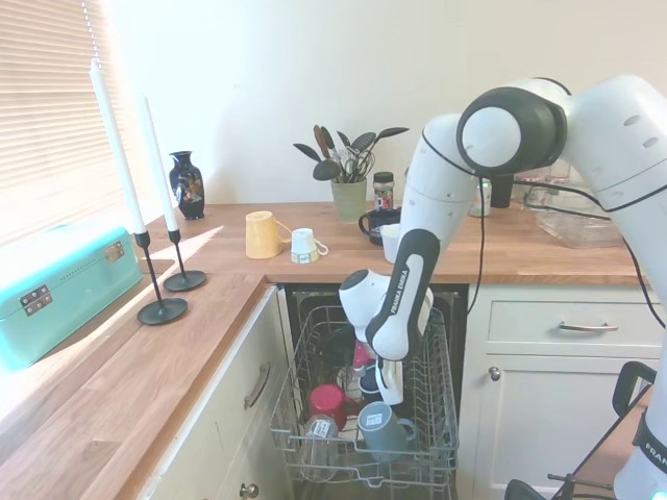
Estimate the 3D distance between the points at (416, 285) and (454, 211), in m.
0.13
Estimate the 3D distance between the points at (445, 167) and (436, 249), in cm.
12.6
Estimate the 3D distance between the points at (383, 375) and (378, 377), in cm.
1.5
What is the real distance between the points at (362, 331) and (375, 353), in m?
0.06
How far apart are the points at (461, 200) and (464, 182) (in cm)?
3.5
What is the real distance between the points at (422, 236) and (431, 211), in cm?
4.2
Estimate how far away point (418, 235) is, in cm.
65.1
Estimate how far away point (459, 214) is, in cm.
66.0
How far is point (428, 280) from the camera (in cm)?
66.9
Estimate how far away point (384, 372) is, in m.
0.82
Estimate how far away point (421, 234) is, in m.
0.65
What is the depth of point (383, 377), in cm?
80.7
